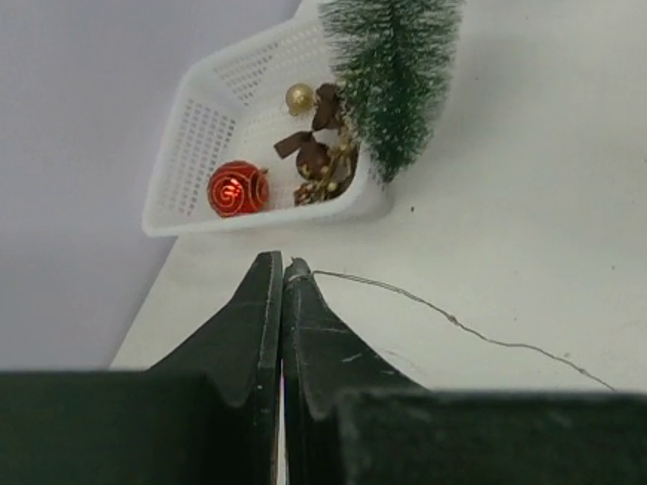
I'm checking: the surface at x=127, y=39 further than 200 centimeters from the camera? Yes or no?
No
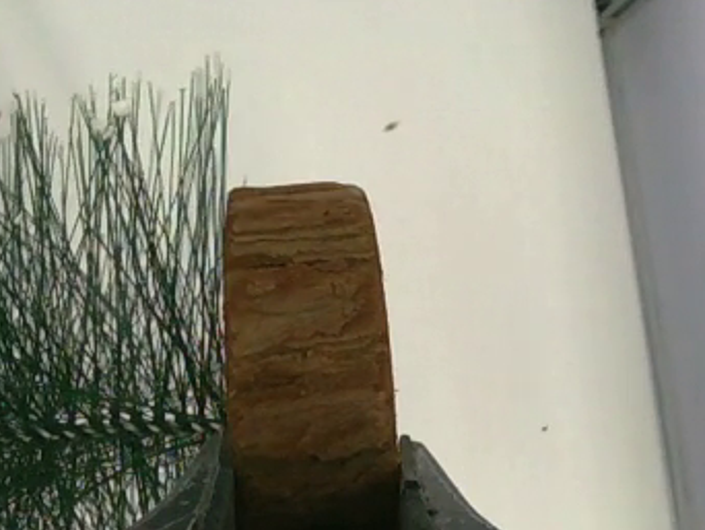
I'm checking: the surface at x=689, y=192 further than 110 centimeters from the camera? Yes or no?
No
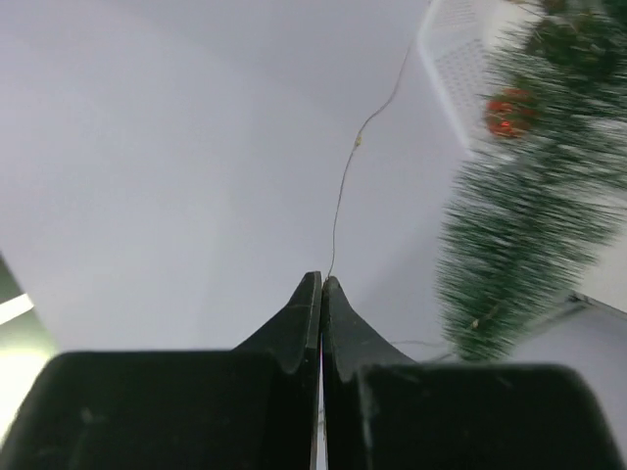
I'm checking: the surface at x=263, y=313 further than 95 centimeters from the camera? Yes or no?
No
